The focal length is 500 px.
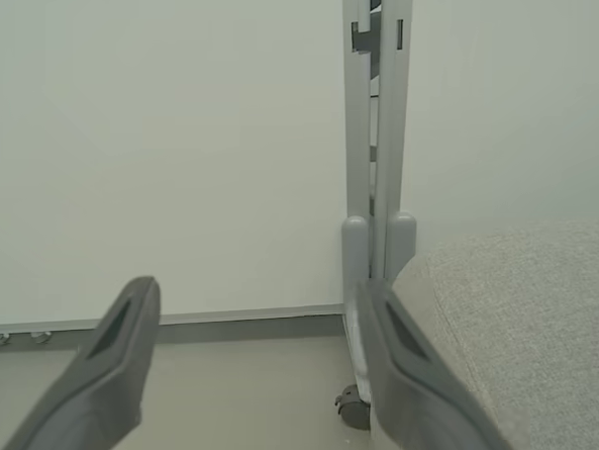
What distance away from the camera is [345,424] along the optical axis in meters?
0.69

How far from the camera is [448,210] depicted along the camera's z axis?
752 millimetres

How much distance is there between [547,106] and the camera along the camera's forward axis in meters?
0.69

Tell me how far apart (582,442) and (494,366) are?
7.0cm

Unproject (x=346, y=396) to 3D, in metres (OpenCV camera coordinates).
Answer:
(0.064, 0.236, 0.679)

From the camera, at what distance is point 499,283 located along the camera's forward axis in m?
0.39

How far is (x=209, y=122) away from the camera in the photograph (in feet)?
2.23

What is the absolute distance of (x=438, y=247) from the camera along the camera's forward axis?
1.562 ft

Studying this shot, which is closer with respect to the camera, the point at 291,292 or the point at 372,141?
the point at 372,141

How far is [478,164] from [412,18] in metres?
0.22

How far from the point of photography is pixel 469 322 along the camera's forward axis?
0.37 meters

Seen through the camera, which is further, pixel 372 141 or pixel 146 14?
pixel 372 141

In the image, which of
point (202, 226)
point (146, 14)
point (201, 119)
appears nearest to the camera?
point (146, 14)

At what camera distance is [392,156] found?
0.71 meters

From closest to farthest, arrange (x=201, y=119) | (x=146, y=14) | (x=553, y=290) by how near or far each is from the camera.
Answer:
(x=553, y=290) < (x=146, y=14) < (x=201, y=119)

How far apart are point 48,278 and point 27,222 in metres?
0.10

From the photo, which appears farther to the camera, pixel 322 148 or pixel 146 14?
pixel 322 148

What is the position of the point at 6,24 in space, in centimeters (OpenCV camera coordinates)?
(-37.8, -26.0, 60.9)

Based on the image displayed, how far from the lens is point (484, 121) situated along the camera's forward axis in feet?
2.29

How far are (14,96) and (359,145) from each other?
18.90 inches

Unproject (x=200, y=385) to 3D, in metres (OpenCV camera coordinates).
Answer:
(-0.158, 0.257, 0.766)

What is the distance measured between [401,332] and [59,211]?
738 millimetres

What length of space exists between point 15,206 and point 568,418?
0.74 meters
